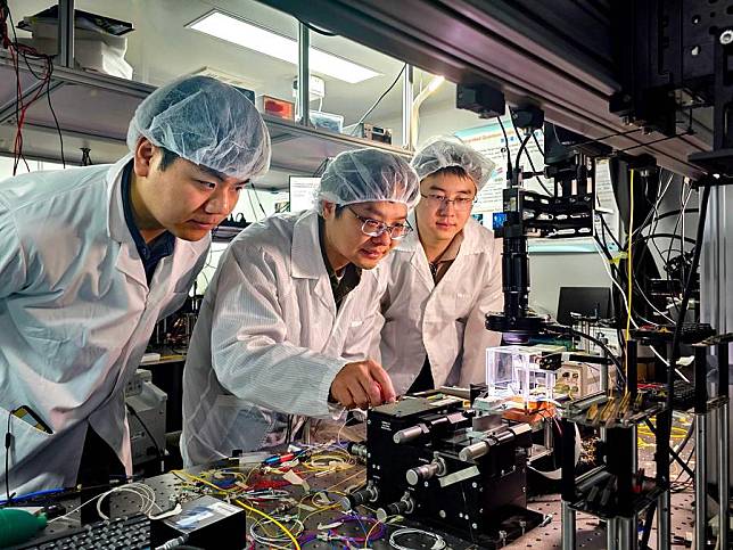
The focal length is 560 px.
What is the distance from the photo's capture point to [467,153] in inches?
79.0

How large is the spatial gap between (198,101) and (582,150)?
0.89 meters

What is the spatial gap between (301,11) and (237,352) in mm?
934

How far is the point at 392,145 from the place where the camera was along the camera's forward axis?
301 cm

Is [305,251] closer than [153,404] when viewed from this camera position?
Yes

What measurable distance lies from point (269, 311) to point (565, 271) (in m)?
2.73

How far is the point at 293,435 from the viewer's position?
1494 millimetres

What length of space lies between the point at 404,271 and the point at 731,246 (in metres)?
1.06

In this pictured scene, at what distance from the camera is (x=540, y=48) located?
0.65m

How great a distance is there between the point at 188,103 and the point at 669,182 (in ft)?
4.97

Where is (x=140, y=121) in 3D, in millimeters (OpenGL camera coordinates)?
(-555, 377, -1364)

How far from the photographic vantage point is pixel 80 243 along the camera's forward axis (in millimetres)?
1343

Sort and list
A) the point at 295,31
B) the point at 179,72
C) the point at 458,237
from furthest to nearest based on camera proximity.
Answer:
the point at 179,72
the point at 295,31
the point at 458,237

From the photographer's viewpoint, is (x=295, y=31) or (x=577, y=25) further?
(x=295, y=31)

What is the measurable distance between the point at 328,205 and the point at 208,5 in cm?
199

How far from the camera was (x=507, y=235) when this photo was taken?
3.06 feet

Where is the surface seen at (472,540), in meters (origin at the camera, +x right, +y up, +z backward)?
(0.17, -0.42, -0.89)

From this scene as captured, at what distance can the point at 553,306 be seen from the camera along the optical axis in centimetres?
373

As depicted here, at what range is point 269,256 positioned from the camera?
5.05 feet

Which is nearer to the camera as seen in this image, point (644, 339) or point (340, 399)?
point (644, 339)

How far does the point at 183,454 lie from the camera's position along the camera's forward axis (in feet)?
5.19

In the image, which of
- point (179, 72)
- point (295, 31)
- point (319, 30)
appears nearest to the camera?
point (319, 30)

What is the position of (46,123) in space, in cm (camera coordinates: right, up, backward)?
(-151, 71, -261)
